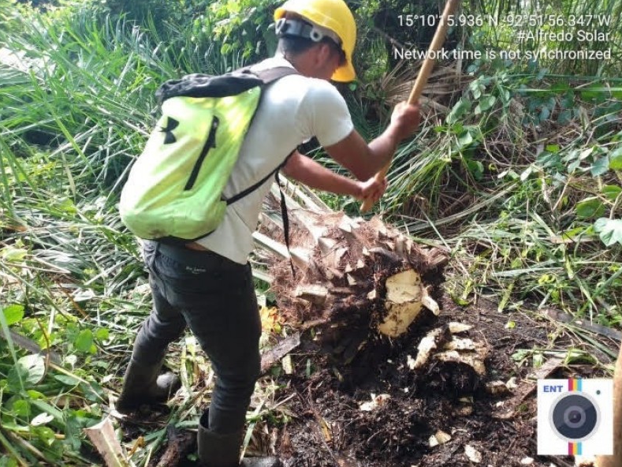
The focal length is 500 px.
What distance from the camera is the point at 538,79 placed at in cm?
332

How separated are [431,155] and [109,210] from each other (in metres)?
2.42

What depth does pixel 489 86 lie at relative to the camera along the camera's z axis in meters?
3.78

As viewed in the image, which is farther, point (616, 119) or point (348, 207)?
point (348, 207)

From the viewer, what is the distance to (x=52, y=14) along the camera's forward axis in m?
5.75

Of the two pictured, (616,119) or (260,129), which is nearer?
(260,129)

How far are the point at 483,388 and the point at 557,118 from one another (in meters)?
2.20

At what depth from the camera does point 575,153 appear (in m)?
2.80

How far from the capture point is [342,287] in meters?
2.38

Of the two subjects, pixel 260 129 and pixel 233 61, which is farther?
pixel 233 61

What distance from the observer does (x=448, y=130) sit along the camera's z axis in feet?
11.6

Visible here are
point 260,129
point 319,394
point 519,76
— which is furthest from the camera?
point 519,76

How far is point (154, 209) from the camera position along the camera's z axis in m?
1.65

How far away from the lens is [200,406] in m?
2.41

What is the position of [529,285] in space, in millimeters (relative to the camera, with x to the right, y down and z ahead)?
(1256, 297, 2863)

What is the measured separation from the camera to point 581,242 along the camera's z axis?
114 inches

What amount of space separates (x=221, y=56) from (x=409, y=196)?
8.43ft

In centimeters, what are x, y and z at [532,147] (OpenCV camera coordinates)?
(158, -62, 356)

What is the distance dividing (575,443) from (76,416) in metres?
1.87

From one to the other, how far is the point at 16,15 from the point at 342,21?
3.92 m

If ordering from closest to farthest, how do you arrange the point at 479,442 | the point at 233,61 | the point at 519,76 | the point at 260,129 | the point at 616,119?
the point at 260,129
the point at 479,442
the point at 616,119
the point at 519,76
the point at 233,61

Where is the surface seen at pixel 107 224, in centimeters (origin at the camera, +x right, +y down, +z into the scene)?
(-148, -7, 364)

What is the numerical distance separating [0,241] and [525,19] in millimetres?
3929
